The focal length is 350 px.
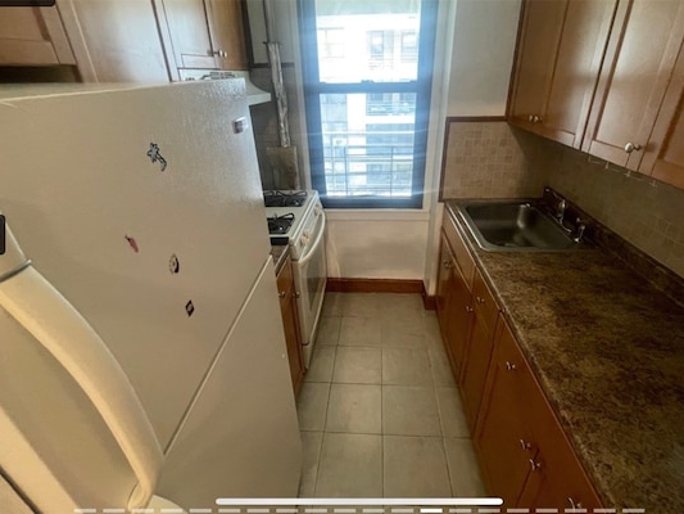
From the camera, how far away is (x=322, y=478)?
5.35 ft

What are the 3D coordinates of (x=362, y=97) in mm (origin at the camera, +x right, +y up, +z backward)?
(145, 1087, -2404)

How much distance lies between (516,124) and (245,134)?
1.63 m

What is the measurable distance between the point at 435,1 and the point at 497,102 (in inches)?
27.9

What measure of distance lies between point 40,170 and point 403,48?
2.33m

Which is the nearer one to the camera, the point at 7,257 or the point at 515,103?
the point at 7,257

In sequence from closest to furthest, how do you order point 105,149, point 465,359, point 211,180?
1. point 105,149
2. point 211,180
3. point 465,359

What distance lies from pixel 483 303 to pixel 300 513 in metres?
1.19

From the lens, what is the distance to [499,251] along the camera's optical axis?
5.32ft

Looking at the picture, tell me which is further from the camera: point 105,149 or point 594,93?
point 594,93

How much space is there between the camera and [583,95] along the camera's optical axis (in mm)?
1289

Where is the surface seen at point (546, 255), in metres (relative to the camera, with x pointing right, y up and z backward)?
(0.93, 0.01, -1.57)

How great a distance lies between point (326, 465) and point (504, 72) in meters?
2.29

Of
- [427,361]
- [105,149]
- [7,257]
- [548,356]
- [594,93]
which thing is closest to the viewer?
[7,257]

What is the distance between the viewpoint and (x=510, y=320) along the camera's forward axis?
1.21 m

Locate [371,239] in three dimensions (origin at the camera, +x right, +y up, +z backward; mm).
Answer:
(237, 135, -2758)

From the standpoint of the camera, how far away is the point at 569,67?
1.40 meters

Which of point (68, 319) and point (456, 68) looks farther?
point (456, 68)

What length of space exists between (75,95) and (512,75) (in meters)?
2.16

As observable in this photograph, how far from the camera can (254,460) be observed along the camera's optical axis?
1.02 meters

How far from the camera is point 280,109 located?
7.64ft

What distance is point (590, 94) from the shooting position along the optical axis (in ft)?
4.07

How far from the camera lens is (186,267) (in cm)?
67
